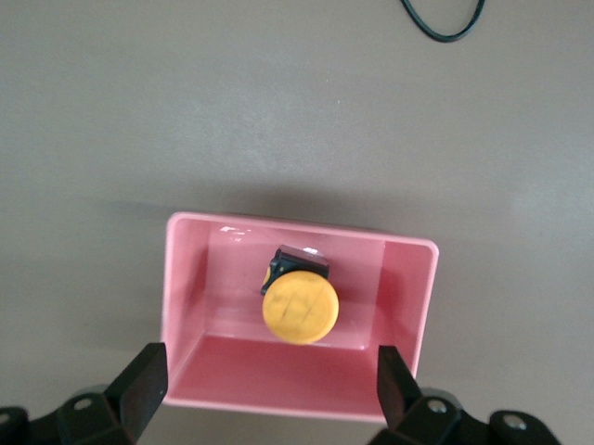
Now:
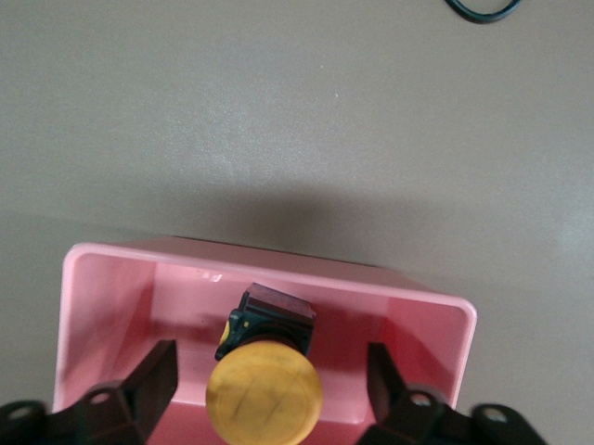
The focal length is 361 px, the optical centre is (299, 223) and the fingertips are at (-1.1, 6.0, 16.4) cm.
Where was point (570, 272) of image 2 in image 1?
[521, 228]
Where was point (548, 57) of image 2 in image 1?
[498, 65]
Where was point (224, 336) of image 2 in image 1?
[266, 278]
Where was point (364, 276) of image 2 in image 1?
[361, 230]
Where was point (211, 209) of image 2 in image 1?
[248, 192]
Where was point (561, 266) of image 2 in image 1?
[514, 224]
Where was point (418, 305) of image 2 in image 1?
[398, 248]
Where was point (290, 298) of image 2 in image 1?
[310, 255]
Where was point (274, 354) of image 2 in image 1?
[306, 277]
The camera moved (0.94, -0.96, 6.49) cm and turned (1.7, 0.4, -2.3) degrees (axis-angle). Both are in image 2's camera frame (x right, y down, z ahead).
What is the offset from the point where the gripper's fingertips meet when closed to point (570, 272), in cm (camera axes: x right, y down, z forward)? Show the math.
Same point in image 1: (521, 228)
Lens distortion: small
Corrected for the turn = (521, 228) rotated by (-1.7, -0.4, 2.3) degrees = (517, 248)
Parallax in x = 517 - 570 = -53 px
Pixels from centre = 517 - 299 = 218 px
Depth = (focal length * move right - pixels from centre * move ahead) / parallax = (361 * 0.94 - 218 * 6.49) / (-53) = (339.34 - 1414.82) / (-53) = -1075.48 / (-53) = 20.3 cm
Right of the camera ≈ 15.5 cm
Down from the camera ≈ 2.7 cm
From the fingertips = (right, down, depth) - fingertips = (15.5, 2.7, 20.3) - (-1.1, 6.0, 16.4) = (16.6, -3.3, 3.9) cm
Between the fingers? no
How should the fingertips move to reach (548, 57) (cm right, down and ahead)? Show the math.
Same point in image 1: (498, 65)
Lens distortion: small
Corrected for the turn = (498, 65) rotated by (-1.7, -0.4, 2.3) degrees = (498, 86)
Parallax in x = 498 - 548 = -50 px
Pixels from centre = 498 - 299 = 199 px
Depth = (focal length * move right - pixels from centre * move ahead) / parallax = (361 * 0.94 - 199 * 6.49) / (-50) = (339.34 - 1291.51) / (-50) = -952.17 / (-50) = 19.0 cm
Right of the camera ≈ 13.3 cm
Down from the camera ≈ -8.9 cm
From the fingertips = (right, down, depth) - fingertips = (13.3, -8.9, 19.0) - (-1.1, 6.0, 16.4) = (14.4, -14.9, 2.6) cm
Between the fingers? no
